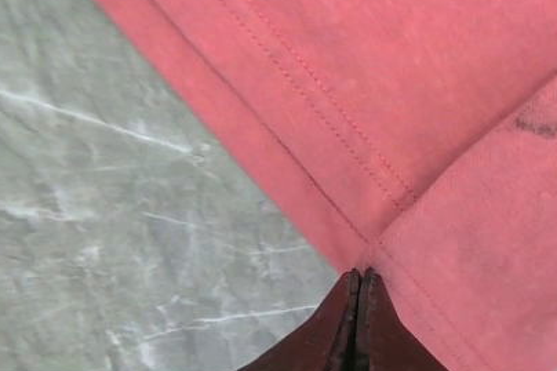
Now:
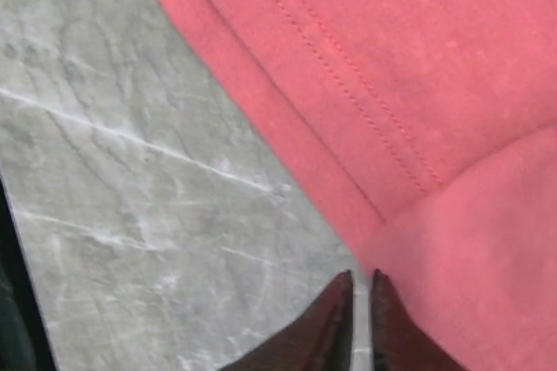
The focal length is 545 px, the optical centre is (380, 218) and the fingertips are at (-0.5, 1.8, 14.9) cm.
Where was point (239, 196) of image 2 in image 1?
[157, 159]
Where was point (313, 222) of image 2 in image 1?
[236, 181]
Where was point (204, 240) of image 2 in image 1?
[125, 207]
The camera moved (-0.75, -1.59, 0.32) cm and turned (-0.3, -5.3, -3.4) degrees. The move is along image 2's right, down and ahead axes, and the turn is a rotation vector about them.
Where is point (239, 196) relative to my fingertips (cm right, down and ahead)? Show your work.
Match in image 1: (157, 159)
Lens distortion: small
Without the rotation = (157, 159) rotated by (0.3, 5.3, 3.4) degrees = (218, 147)
Parallax in y = 147 − 196 = -49 px
Pixels from centre = 147 − 218 = -71 px
Depth = (focal length × move down − pixels from centre × move ahead) ÷ parallax = (545 × (-1.59) − (-71) × 0.32) ÷ (-49) = (-866.55 − (-22.72)) ÷ (-49) = -843.83 ÷ (-49) = 17.2 cm
Right of the camera = (x − centre x) × depth ÷ focal length = (239 − 380) × 17.2 ÷ 545 = -4.4 cm
Down from the camera = (y − centre y) × depth ÷ focal length = (196 − 218) × 17.2 ÷ 545 = -0.7 cm
From the fingertips = (right, down, depth) − fingertips = (-4.4, -0.7, 17.2) − (-0.5, 1.8, 14.9) = (-3.9, -2.5, 2.3) cm
If I closed now, would that point be between the fingertips? no
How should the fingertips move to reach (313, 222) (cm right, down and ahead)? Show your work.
Match in image 1: (236, 181)
Lens distortion: small
Without the rotation = (236, 181) rotated by (0.3, 5.3, 3.4) degrees = (291, 172)
Parallax in y = 172 − 222 = -50 px
Pixels from centre = 172 − 218 = -46 px
Depth = (focal length × move down − pixels from centre × move ahead) ÷ parallax = (545 × (-1.59) − (-46) × 0.32) ÷ (-50) = (-866.55 − (-14.72)) ÷ (-50) = -851.83 ÷ (-50) = 17.0 cm
Right of the camera = (x − centre x) × depth ÷ focal length = (313 − 380) × 17.0 ÷ 545 = -2.1 cm
Down from the camera = (y − centre y) × depth ÷ focal length = (222 − 218) × 17.0 ÷ 545 = 0.1 cm
From the fingertips = (right, down, depth) − fingertips = (-2.1, 0.1, 17.0) − (-0.5, 1.8, 14.9) = (-1.6, -1.7, 2.1) cm
If I closed now, would that point be between the fingertips? no
